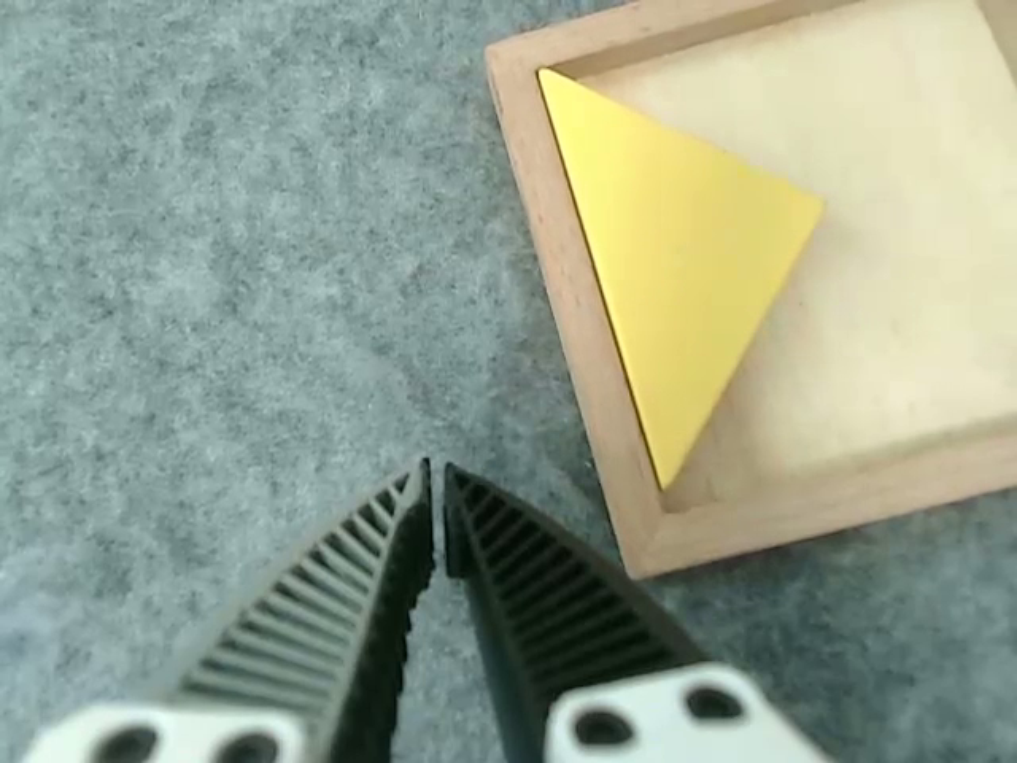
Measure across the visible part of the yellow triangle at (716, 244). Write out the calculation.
Actual size ≈ 4.3 cm
Edge pixels: (598, 280), (821, 214)
Apparent size = sqrt((821 - 598)^2 + (280 - 214)^2) = 233 px
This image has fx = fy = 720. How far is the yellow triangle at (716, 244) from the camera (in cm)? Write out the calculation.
Depth = focal length * actual size / apparent size = 720 * 4.3 / 233 = 13.3 cm
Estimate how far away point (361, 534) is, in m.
0.11
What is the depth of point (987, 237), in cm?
13.8
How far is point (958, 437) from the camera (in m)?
0.13
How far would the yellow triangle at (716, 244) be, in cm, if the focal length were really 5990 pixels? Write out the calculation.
Depth = focal length * actual size / apparent size = 5990 * 4.3 / 233 = 110.5 cm
